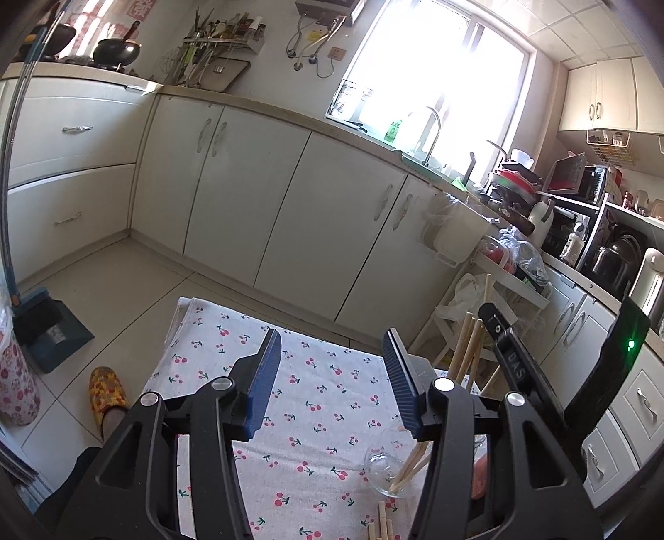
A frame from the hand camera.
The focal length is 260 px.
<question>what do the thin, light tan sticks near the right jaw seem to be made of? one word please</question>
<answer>wood</answer>
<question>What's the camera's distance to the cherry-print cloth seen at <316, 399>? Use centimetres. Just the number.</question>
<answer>27.4</answer>
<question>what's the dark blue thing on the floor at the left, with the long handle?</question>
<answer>it looks like a long-handled dustpan.</answer>
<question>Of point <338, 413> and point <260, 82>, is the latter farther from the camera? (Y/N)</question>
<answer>Y</answer>
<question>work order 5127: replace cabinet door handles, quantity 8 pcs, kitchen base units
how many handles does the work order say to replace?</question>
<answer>8 pcs</answer>
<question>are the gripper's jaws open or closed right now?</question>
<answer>the gripper is open, with a wide gap between its two jaws.</answer>
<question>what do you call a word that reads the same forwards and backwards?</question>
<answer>a palindrome</answer>
